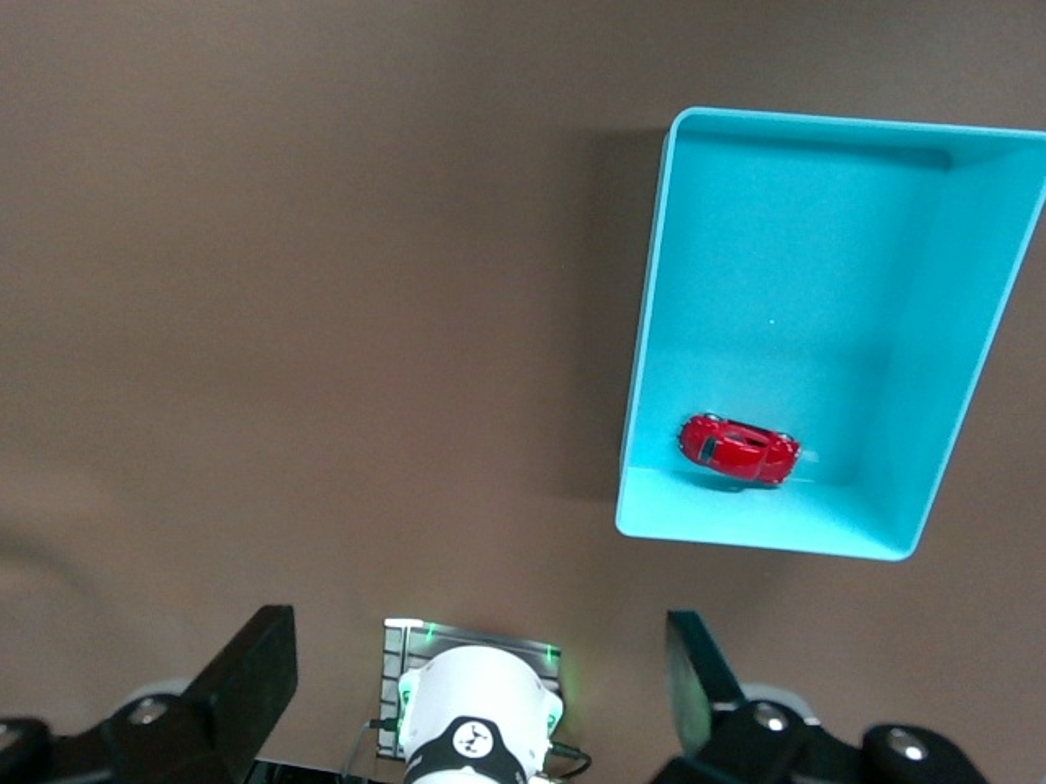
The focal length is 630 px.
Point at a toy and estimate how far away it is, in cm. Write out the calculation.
Pixel: (749, 453)
Edge pixels: (680, 433), (793, 465)
Apparent size = √((793 − 680)² + (465 − 433)²) = 117 px
Physical size ≈ 10.1 cm
Distance = focal length × physical size ÷ apparent size = 630 × 10.1 ÷ 117 = 54.4 cm
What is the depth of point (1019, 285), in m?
0.522
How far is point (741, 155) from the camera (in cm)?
49.7
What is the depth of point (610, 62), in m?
0.475
